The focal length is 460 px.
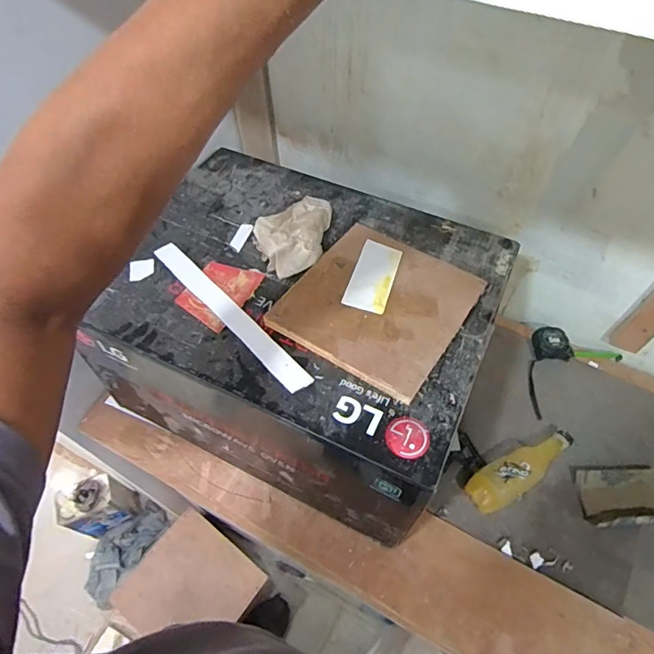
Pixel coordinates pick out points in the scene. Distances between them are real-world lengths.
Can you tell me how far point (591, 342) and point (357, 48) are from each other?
710 mm

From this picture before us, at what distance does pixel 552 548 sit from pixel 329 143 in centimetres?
80.7

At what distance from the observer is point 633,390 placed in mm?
873

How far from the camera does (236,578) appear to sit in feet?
3.984

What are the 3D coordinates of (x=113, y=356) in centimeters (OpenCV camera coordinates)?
(-29.4, 4.0, 63.0)

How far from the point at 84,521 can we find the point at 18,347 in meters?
1.359

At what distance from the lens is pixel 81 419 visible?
2.863 ft

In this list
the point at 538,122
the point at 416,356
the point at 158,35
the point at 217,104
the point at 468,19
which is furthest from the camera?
the point at 538,122

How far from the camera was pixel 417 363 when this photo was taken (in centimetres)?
54.2

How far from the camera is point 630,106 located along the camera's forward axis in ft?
1.930

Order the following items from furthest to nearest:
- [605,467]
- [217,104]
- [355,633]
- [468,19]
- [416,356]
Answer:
[355,633]
[605,467]
[468,19]
[416,356]
[217,104]

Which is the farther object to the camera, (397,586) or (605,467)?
(605,467)

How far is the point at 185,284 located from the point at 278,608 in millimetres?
1145

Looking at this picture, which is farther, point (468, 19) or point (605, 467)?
point (605, 467)

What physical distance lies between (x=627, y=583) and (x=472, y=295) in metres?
0.524

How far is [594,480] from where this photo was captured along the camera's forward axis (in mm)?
775

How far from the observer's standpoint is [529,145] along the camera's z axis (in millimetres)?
695

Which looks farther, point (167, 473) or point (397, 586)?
point (167, 473)

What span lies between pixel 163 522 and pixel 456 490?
1086mm

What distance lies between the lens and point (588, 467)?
78.7 centimetres

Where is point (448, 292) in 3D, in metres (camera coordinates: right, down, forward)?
(0.161, -0.046, 0.605)

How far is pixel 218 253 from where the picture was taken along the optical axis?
26.46 inches

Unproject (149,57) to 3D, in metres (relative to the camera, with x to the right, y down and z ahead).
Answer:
(-0.085, -0.128, 0.218)
